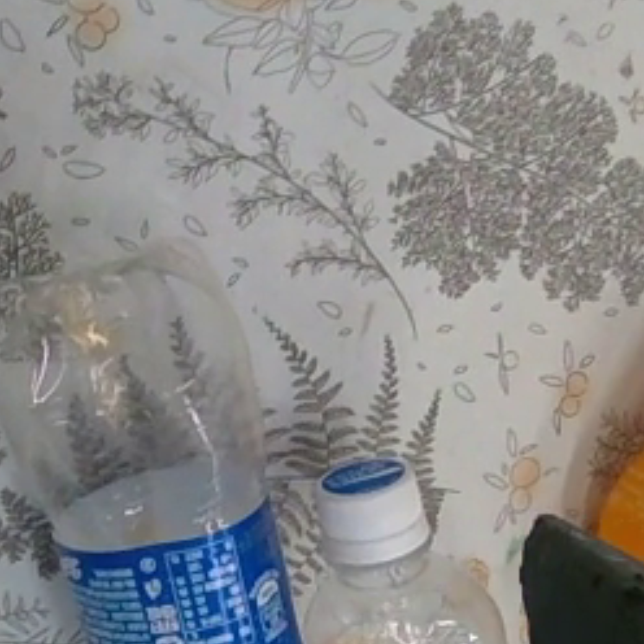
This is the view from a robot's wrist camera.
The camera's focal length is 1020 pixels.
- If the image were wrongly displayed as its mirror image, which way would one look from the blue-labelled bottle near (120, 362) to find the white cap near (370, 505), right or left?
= left
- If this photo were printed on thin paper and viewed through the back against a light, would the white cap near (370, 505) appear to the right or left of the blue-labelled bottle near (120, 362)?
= left
